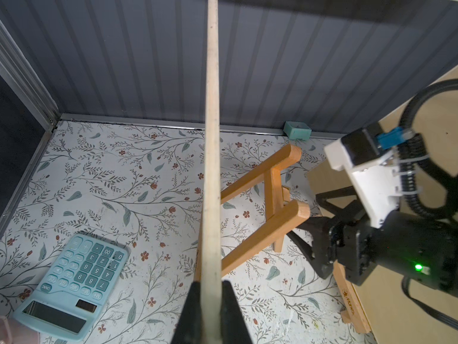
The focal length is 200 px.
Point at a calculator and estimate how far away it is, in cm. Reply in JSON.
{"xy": [72, 283], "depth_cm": 34.9}
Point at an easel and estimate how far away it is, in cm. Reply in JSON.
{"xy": [271, 232], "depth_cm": 21.6}
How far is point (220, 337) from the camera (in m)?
0.07
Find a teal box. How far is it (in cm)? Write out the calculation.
Pixel: (296, 129)
Endpoints: (283, 130), (311, 132)
Apparent span = sqrt((311 - 283)^2 + (132 - 130)^2) = 28 px
True span ≈ 7.6 cm
Depth = focal length * true span / apparent span = 200 * 7.6 / 28 = 54.3 cm
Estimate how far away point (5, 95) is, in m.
0.46
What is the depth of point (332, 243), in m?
0.21
